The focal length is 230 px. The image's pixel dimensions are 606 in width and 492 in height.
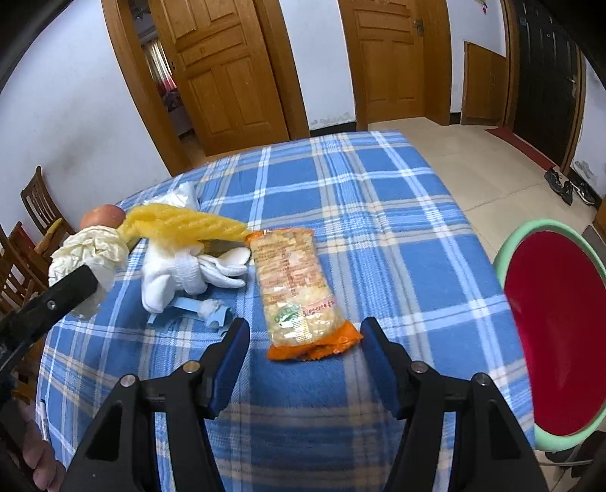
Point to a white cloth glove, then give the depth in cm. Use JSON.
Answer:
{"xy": [189, 272], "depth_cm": 13.5}

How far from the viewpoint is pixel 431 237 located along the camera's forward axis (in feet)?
0.506

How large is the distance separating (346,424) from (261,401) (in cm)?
4.8

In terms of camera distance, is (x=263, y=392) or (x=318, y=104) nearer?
(x=263, y=392)

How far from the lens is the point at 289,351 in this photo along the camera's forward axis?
4.46 inches

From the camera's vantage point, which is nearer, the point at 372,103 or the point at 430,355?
the point at 430,355

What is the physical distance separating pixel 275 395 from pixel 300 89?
153.9 centimetres

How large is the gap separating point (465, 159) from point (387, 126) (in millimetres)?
690

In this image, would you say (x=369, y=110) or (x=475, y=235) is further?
(x=369, y=110)

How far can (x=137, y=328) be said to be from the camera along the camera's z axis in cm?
15.5

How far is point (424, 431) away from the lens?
0.149ft

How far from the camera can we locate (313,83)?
1130 millimetres

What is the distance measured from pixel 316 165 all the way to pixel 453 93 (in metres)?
2.151

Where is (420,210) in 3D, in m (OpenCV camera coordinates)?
(0.097, -0.043, 0.172)

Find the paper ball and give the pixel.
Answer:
(91,249)

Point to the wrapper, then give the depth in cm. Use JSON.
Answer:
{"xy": [291, 287], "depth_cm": 12.8}

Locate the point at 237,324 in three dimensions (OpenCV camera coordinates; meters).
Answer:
(-0.033, 0.031, 0.109)

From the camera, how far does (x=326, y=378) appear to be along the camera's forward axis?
11.5 cm

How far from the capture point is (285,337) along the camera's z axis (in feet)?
0.376

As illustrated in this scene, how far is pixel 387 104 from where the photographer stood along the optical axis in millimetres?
1527
